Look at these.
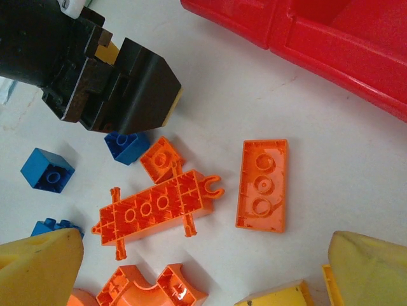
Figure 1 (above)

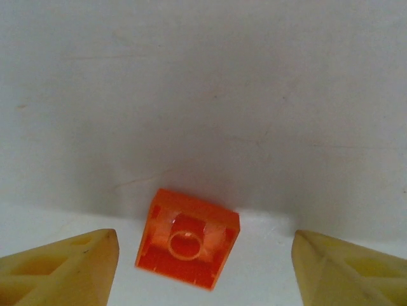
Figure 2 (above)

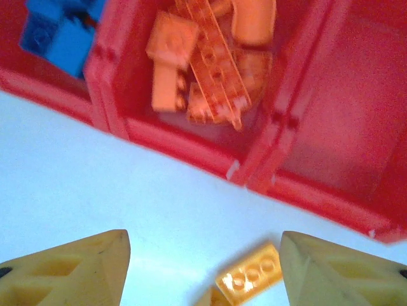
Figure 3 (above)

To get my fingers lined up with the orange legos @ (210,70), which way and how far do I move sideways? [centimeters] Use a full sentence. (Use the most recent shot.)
The lateral shift required before the jaws line up with the orange legos @ (210,70) is 0.3 centimeters right.

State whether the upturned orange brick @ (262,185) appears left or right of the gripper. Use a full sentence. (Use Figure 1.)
With the gripper as reference, the upturned orange brick @ (262,185) sits to the right.

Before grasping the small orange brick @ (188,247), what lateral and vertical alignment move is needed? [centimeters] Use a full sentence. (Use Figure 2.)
The end effector points straight at the small orange brick @ (188,247) after shifting 0.7 centimeters left and 0.2 centimeters down.

